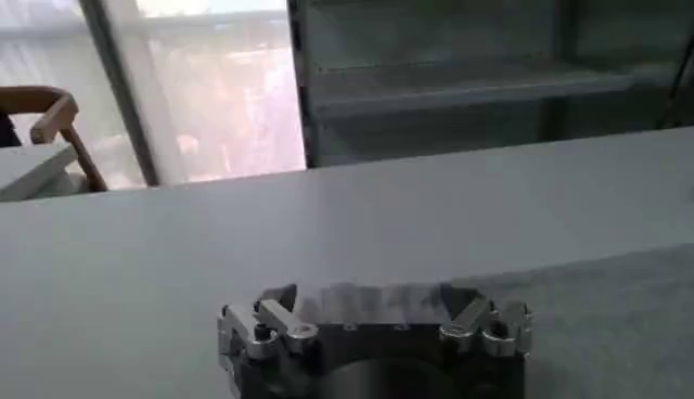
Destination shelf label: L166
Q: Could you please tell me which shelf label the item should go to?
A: The item should go to the shelf labelled L166.
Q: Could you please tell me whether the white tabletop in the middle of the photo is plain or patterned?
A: The white tabletop looks plain, with no pattern on it.
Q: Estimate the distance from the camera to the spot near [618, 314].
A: approx. 205 mm
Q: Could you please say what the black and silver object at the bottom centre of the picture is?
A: A robot gripper
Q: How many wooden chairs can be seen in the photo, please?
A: There is one wooden chair in view.
